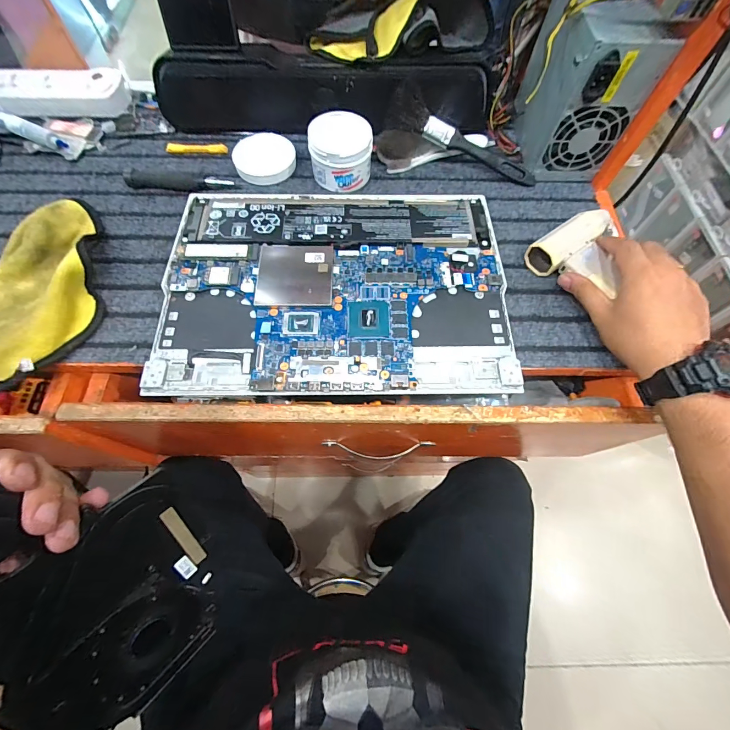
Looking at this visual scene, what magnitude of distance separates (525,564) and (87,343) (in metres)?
0.614

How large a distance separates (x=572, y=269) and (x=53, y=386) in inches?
22.09

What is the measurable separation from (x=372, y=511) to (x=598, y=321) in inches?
32.72

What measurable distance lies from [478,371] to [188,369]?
280 millimetres

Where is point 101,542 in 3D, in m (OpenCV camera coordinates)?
(-0.166, 0.112, 0.225)

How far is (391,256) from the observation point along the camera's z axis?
1.296ft

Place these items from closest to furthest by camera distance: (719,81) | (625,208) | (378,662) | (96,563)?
(96,563) → (378,662) → (719,81) → (625,208)

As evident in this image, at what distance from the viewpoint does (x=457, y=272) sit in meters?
0.385

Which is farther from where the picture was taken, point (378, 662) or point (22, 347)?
point (22, 347)

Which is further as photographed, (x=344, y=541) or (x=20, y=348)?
(x=344, y=541)

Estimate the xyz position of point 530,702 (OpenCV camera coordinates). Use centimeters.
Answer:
(39.7, 80.8, 85.3)

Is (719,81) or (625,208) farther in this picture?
(625,208)

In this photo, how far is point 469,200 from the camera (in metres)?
0.429

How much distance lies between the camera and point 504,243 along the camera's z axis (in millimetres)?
430

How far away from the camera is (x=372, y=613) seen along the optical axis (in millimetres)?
483

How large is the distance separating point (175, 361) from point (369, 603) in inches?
16.79

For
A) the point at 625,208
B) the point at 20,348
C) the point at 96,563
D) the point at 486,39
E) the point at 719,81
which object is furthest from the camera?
the point at 625,208

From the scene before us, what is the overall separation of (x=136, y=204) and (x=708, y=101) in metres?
1.163

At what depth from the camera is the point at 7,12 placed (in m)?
1.315

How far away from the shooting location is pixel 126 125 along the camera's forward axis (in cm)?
50.2

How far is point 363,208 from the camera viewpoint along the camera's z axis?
419 millimetres

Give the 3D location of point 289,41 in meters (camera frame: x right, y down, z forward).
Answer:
(-0.107, -0.463, 0.510)

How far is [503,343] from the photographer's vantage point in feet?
1.175
